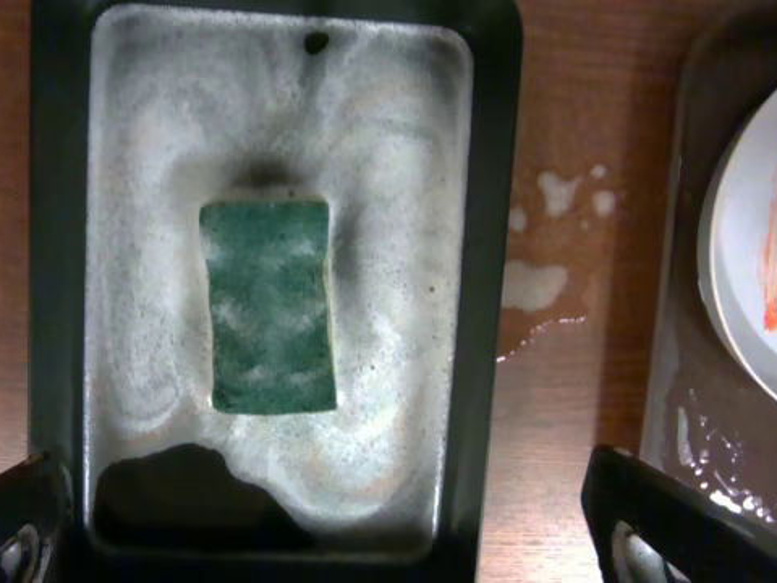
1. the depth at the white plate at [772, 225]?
10.0 inches.
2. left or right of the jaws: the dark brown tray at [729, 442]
Right.
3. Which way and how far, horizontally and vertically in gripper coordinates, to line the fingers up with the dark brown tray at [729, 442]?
8.0 inches right, then 4.5 inches down.
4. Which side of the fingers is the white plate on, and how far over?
8.6 inches right.
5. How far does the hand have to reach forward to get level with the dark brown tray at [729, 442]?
5.3 inches.
